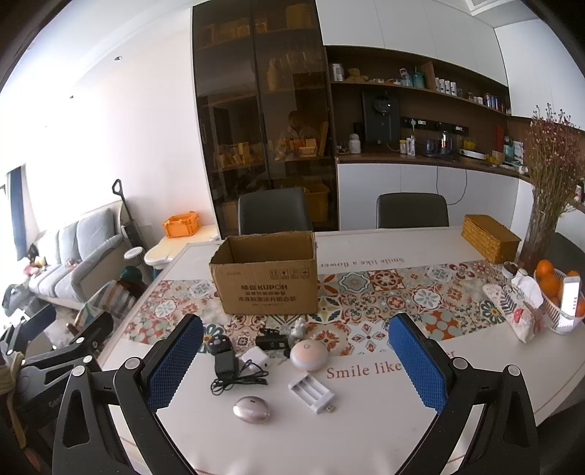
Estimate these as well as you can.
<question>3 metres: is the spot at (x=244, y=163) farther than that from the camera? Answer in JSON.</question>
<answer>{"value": false}</answer>
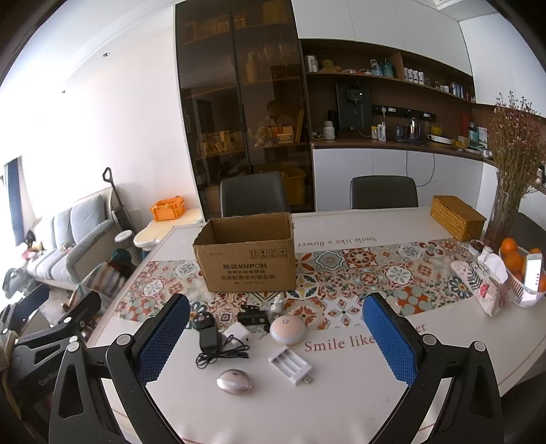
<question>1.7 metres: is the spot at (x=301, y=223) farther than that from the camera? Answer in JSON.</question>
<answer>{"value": false}</answer>
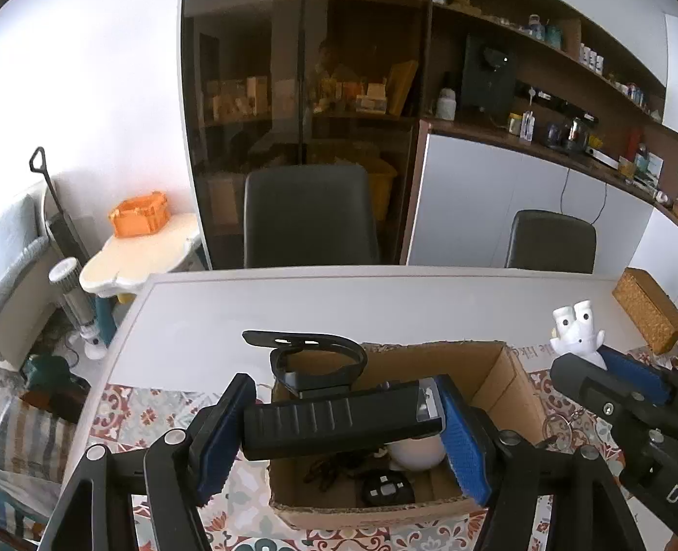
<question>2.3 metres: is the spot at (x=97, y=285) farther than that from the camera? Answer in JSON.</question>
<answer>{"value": false}</answer>
